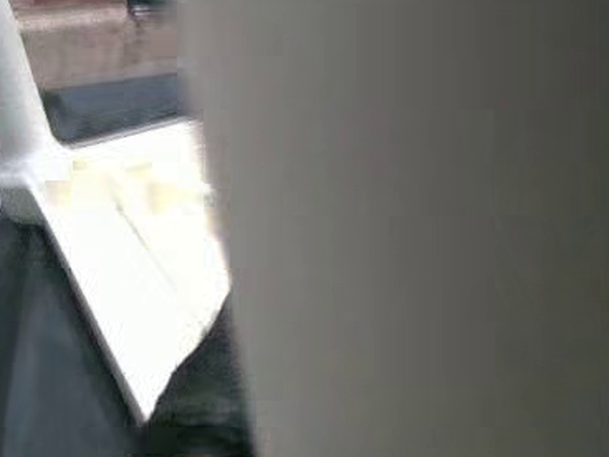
please estimate depth for the surface at (604, 254)
A. 6.7 cm B. 10.1 cm C. 4.5 cm D. 15.2 cm
C.
Find which of the surface at (320, 389) and the surface at (17, 63) lies farther from the camera.
A. the surface at (320, 389) B. the surface at (17, 63)
B.
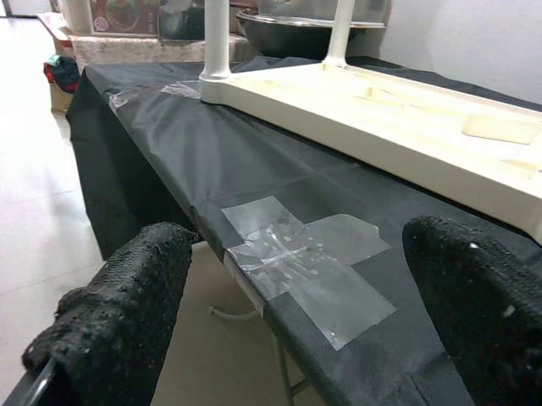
please estimate depth for the surface at (284, 154)
A. 42.4 cm B. 29.5 cm
A.
Find which of the surface at (245, 193) and the surface at (153, 292) lies farther from the camera.
A. the surface at (245, 193) B. the surface at (153, 292)
A.
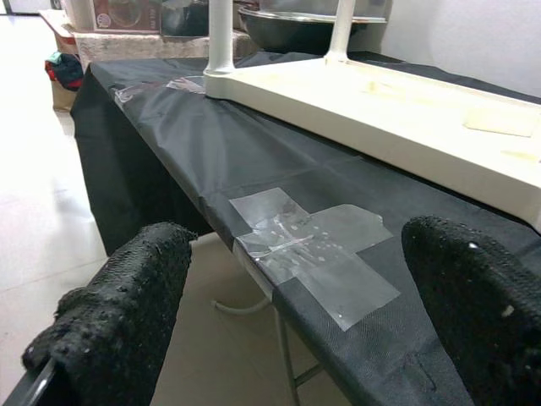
please estimate depth for the surface at (518, 219)
A. 73.3 cm B. 33.5 cm C. 49.5 cm
B.
Find which of the surface at (316, 274) and the surface at (282, 146) lies farther from the camera.
A. the surface at (282, 146) B. the surface at (316, 274)
A.
